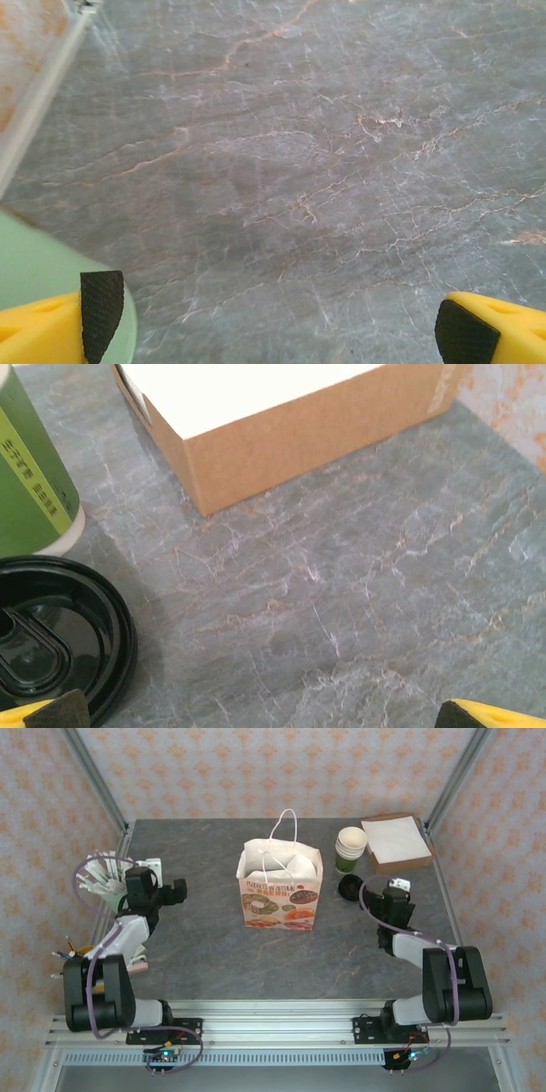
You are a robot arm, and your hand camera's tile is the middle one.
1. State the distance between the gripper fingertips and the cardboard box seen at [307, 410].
The gap is 6.9 inches.
